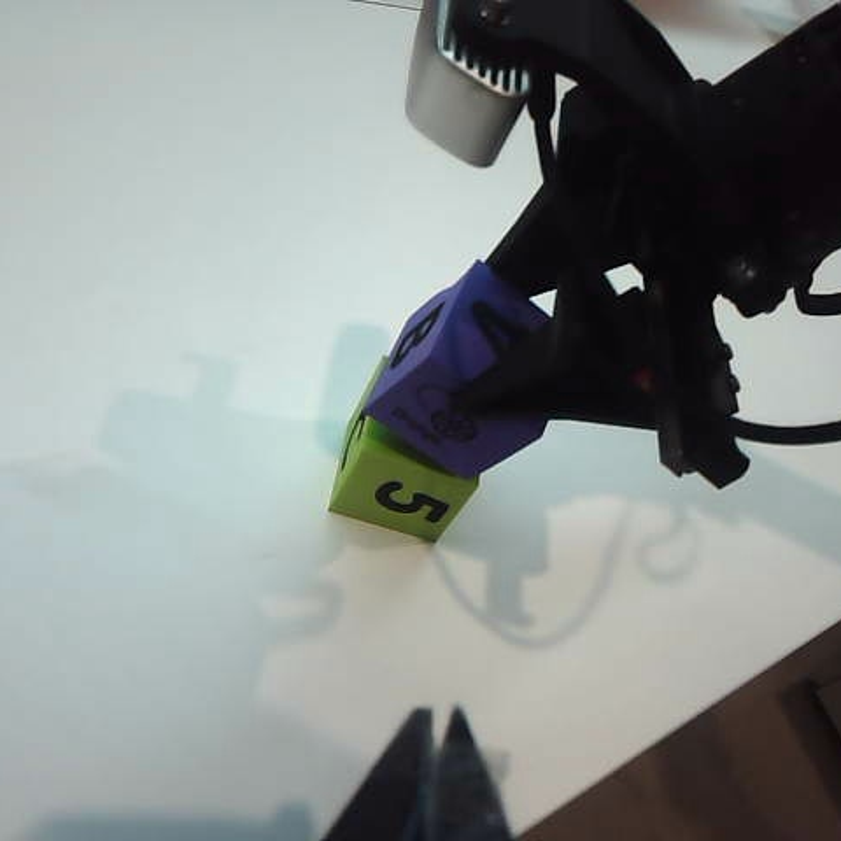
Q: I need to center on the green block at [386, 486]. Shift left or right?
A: left
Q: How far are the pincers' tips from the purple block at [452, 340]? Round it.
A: 19 centimeters
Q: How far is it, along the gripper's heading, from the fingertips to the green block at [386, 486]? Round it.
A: 21 centimeters
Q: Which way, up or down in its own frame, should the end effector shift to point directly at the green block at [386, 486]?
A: down
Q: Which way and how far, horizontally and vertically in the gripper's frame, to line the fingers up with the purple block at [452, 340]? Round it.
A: left 1 centimeter and down 3 centimeters
